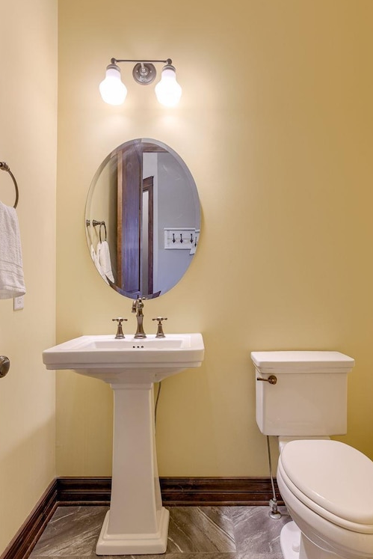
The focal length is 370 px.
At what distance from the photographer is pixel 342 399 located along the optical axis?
1.61m

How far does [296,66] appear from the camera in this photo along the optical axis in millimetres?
1842

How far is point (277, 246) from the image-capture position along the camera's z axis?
1843 millimetres

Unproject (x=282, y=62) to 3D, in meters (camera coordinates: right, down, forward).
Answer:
(0.49, -1.10, 1.85)

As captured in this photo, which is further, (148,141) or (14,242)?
(148,141)

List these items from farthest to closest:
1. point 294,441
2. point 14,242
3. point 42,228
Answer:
1. point 42,228
2. point 294,441
3. point 14,242

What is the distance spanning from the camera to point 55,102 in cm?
188

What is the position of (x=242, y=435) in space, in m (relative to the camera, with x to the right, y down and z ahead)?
(0.29, 0.79, 1.84)

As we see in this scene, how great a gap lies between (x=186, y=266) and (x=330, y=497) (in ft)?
3.77

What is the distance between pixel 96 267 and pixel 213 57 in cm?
122

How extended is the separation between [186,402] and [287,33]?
1.94 m

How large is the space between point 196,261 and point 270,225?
16.6 inches

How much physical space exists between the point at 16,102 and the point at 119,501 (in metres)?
1.66

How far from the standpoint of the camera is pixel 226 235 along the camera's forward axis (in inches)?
73.2

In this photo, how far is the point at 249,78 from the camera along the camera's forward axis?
185 centimetres

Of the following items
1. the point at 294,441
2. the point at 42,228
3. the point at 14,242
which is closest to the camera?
the point at 14,242

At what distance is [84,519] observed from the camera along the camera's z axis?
1.73 meters

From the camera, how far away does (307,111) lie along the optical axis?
1839mm

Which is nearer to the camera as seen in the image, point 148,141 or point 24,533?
point 24,533

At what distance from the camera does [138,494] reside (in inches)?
60.0

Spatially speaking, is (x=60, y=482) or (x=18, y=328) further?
(x=60, y=482)

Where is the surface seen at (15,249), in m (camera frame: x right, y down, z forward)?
(-0.53, -0.09, 1.17)

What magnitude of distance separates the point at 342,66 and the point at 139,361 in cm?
175
